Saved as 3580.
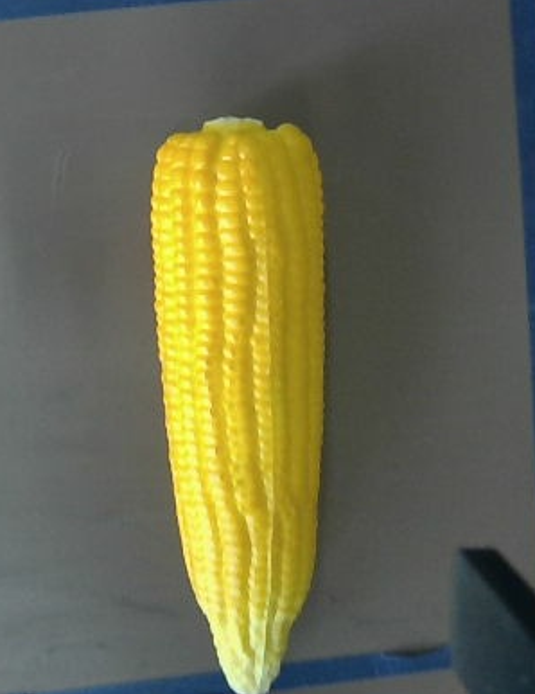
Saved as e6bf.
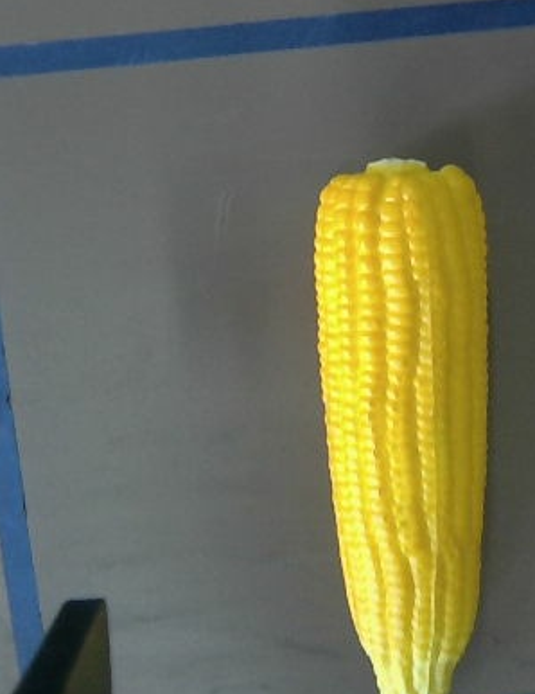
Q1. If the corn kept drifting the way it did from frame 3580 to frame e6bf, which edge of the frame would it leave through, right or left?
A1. right

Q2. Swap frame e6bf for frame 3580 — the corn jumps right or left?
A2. left

